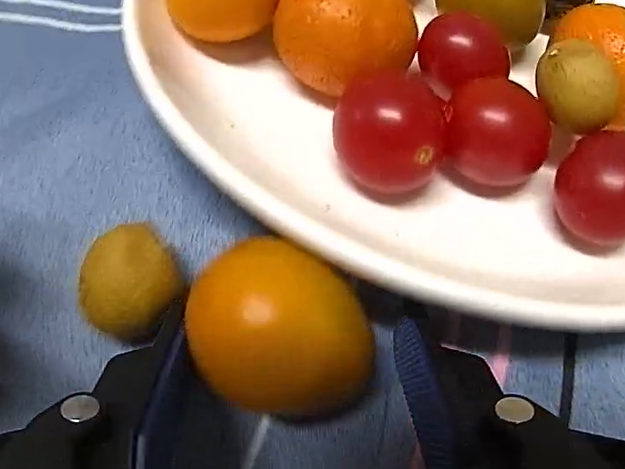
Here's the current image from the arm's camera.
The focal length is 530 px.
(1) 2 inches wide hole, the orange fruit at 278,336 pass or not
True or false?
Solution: true
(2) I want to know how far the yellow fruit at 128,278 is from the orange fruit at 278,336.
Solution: 1.5 inches
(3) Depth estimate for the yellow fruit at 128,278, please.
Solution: 4.4 inches
